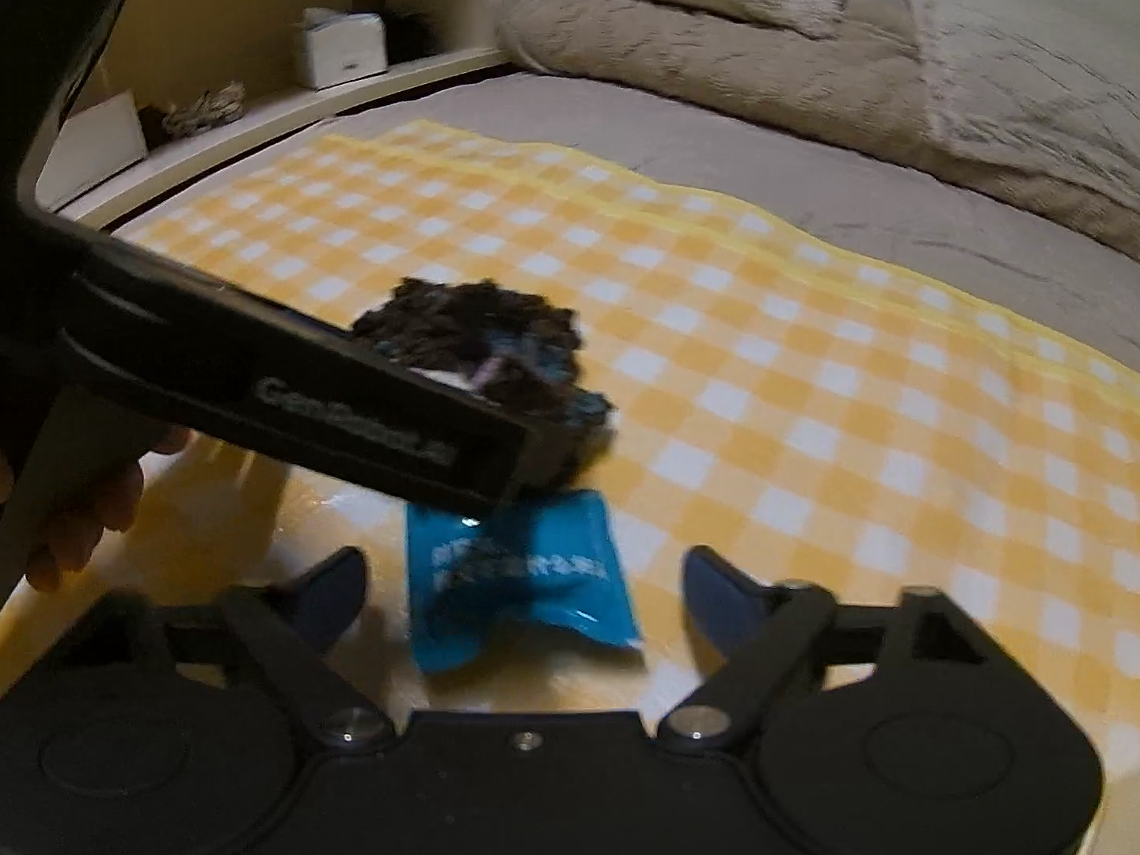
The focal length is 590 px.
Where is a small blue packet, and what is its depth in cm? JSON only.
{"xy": [541, 560], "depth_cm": 15.8}
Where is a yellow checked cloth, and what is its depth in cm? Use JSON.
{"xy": [849, 424], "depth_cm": 20.8}
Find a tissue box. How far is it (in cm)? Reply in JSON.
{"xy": [340, 49], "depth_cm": 54.9}
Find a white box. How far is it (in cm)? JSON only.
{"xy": [97, 142], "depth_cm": 39.3}
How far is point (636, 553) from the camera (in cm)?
17.7
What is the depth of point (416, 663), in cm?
14.9
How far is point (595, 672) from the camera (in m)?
0.148
